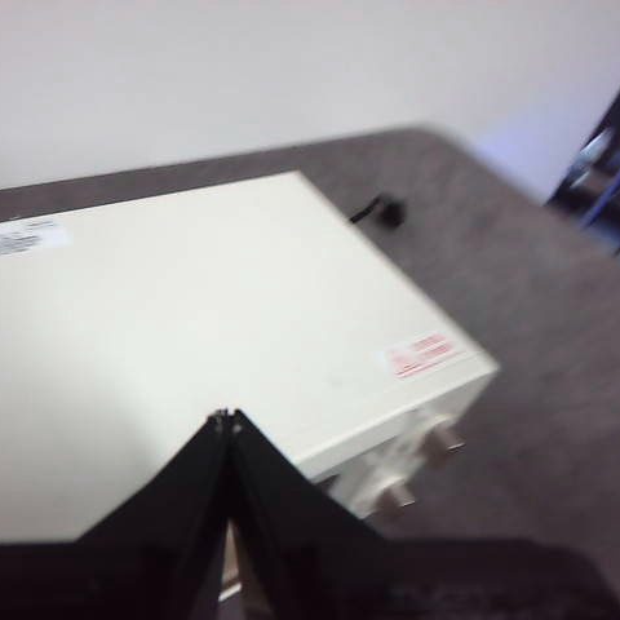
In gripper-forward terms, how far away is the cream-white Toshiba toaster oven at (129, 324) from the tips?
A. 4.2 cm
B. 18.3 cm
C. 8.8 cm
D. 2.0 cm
B
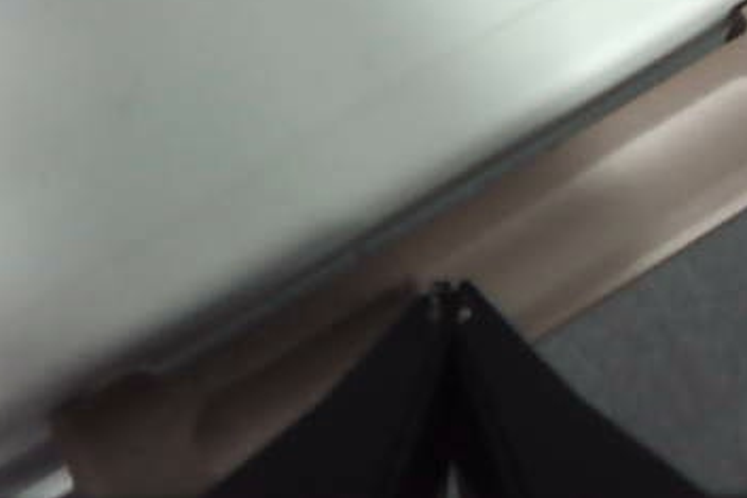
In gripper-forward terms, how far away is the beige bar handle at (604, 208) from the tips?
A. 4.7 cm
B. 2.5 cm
B
